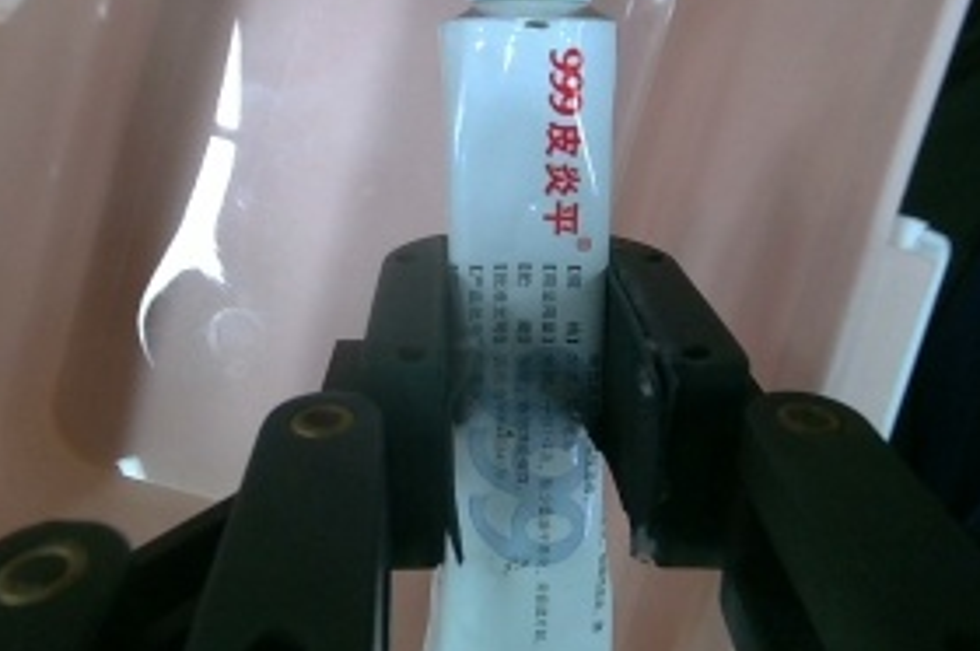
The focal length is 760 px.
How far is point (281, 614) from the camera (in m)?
0.051
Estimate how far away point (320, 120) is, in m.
0.226
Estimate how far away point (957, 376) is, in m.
0.299
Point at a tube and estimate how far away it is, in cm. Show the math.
Location: (519, 617)
Edges: (452, 260), (606, 261)
Size in pixels = sqrt((606 - 452)**2 + (261 - 260)**2) = 154 px
Real size ~ 1.9 cm
Depth = focal length * real size / size in pixels = 760 * 1.9 / 154 = 9.4 cm
